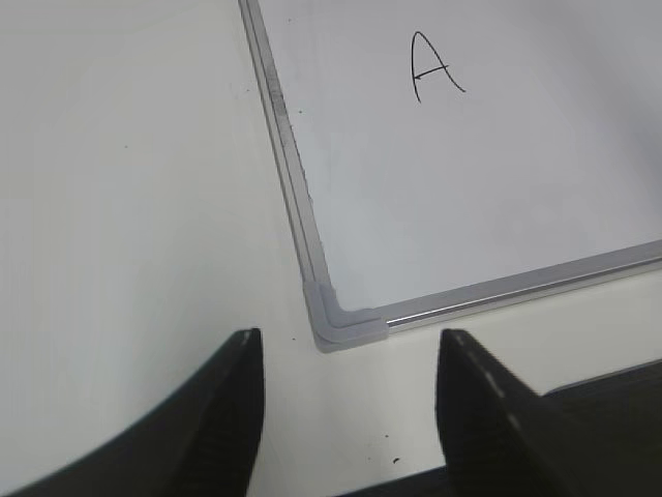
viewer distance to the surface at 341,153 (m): 0.421
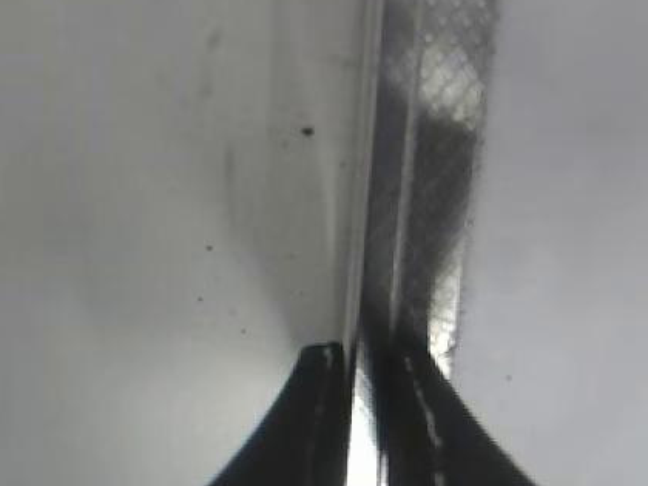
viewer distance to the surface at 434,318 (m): 0.123
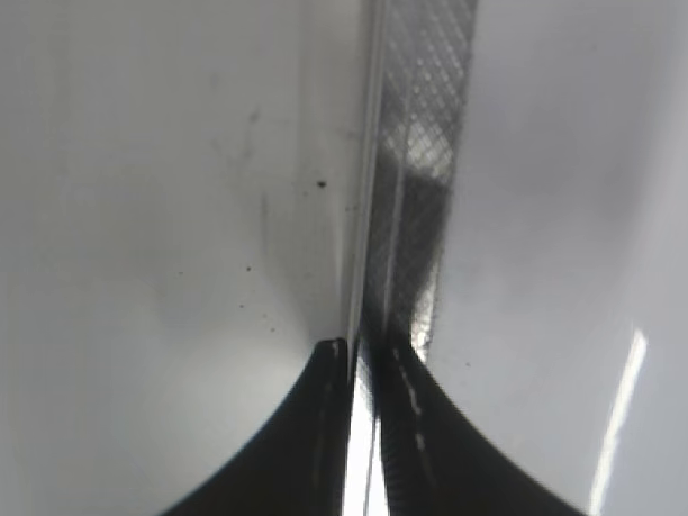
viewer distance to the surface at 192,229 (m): 0.116
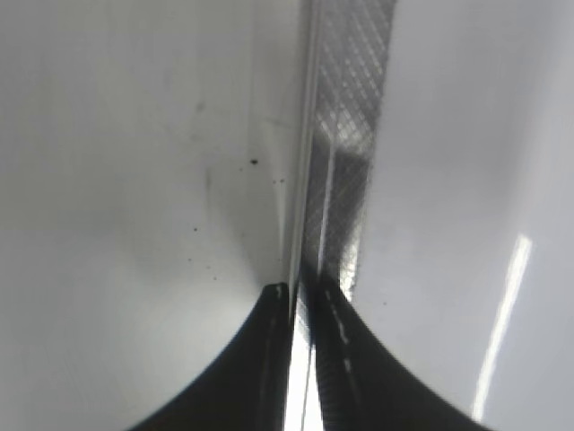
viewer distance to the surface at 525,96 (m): 0.107
